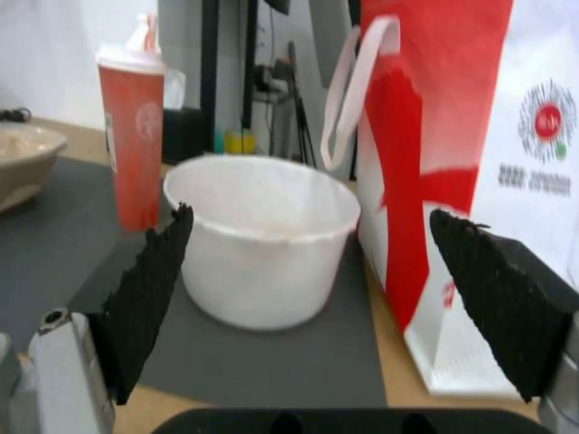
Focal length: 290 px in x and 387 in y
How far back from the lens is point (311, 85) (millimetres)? About 2690 mm.
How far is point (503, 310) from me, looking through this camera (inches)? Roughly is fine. 4 in or so.
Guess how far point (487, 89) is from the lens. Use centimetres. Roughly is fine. 21 cm.
